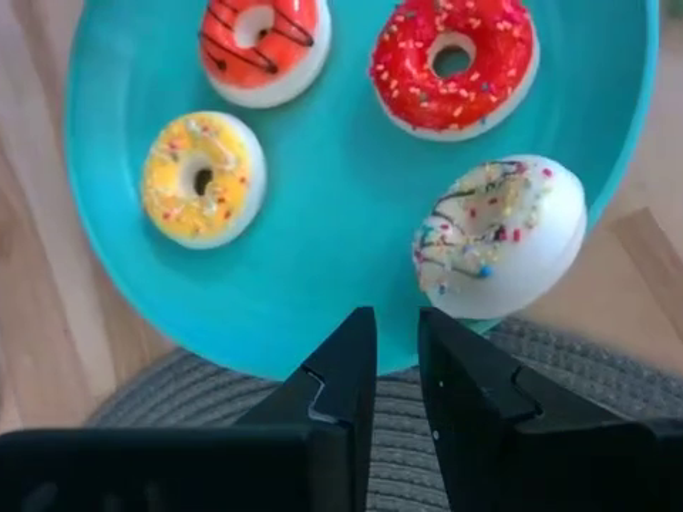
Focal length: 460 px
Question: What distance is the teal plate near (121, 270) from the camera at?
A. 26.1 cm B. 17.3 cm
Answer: B.

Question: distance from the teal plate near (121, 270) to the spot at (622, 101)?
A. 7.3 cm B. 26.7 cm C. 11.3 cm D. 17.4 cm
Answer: D.

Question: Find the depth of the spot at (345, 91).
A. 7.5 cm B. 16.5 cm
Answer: B.

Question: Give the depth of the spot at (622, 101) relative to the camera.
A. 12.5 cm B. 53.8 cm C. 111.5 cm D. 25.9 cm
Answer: A.

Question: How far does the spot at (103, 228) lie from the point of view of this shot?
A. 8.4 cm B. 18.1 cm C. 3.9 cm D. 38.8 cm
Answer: B.

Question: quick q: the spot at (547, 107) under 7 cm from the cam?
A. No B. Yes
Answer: A.

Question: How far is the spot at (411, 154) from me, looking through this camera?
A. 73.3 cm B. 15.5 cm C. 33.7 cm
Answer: B.

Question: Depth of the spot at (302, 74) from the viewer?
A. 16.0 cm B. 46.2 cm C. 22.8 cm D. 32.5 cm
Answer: A.

